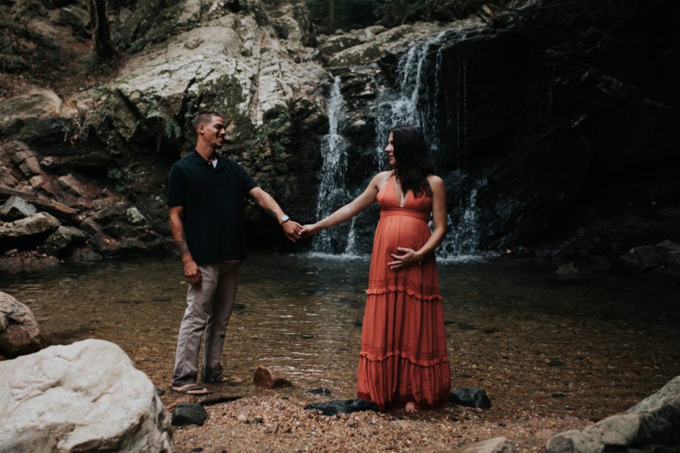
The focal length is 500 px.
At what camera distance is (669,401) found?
9.54 ft

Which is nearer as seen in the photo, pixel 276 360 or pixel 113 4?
pixel 276 360

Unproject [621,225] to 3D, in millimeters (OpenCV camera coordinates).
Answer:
(7578, -41, 13708)

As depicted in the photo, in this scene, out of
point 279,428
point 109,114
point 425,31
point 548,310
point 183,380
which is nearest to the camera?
point 279,428

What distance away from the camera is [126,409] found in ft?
8.35

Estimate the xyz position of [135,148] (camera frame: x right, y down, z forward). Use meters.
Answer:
(-5.82, -2.21, 14.08)

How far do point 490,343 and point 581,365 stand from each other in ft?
3.26

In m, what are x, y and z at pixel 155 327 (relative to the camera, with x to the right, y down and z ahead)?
(-2.30, 1.26, 6.20)

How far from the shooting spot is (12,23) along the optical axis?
53.9 ft

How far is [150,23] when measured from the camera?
666 inches

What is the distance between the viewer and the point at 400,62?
50.7ft

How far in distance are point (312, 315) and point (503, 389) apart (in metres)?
3.24

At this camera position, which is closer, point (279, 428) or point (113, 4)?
point (279, 428)

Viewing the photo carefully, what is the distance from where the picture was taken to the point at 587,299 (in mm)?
8141

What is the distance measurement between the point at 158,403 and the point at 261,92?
12.4 metres

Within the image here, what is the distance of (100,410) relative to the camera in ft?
8.27

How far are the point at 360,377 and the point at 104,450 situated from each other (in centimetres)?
193

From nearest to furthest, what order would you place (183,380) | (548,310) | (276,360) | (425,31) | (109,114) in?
(183,380) < (276,360) < (548,310) < (109,114) < (425,31)

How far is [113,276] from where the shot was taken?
9.67 m

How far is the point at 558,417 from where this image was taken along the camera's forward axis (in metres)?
3.70

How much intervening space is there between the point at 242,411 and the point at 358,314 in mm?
3589

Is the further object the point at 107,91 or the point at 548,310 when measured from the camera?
the point at 107,91

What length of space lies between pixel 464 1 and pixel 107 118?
41.5ft
